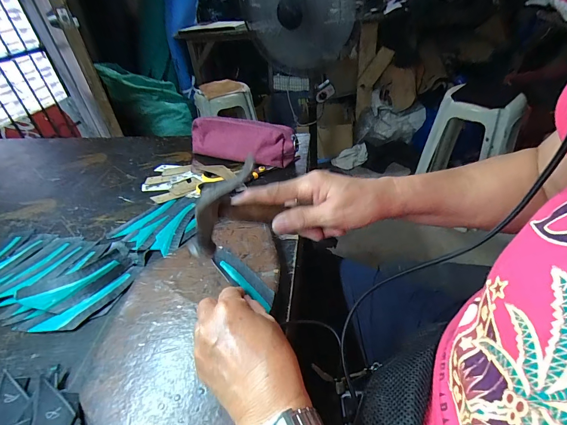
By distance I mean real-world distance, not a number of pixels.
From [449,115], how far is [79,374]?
1340mm

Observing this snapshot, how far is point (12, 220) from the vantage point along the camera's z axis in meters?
0.53

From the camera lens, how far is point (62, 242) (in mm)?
465

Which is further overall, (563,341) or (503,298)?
(503,298)

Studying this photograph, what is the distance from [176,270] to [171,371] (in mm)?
126

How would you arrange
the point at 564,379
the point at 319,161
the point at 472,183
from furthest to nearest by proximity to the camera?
the point at 319,161, the point at 472,183, the point at 564,379

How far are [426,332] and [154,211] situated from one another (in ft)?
1.42

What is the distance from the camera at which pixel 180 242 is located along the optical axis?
446 mm

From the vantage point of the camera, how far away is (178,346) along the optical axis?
0.998 feet

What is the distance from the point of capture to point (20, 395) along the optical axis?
0.29m

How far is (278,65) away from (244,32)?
498 millimetres

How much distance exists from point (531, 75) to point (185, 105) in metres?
1.84

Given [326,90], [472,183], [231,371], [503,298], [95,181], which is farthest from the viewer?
[326,90]

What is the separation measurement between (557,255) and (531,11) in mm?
1822

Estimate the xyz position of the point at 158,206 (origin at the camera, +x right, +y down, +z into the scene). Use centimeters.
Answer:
(-20.8, -1.0, 51.0)

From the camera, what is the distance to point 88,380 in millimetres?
286

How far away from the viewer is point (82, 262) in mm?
426

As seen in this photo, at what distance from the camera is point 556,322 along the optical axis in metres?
0.16

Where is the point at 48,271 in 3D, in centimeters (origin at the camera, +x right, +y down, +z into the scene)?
(-31.8, 8.0, 41.5)

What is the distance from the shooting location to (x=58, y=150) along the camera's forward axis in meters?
0.74

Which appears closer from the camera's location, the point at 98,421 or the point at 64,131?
the point at 98,421

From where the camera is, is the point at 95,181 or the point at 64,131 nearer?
the point at 95,181

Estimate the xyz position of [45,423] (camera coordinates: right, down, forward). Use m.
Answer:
(-0.200, 0.177, 0.258)
